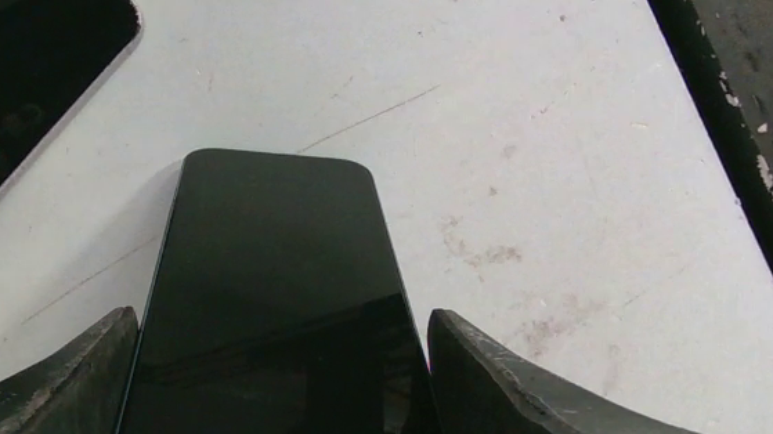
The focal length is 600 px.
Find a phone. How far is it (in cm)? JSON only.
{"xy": [278, 422], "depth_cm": 12.5}
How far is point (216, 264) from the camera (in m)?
0.17
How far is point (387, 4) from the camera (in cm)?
23.4
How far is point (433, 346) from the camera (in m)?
0.14
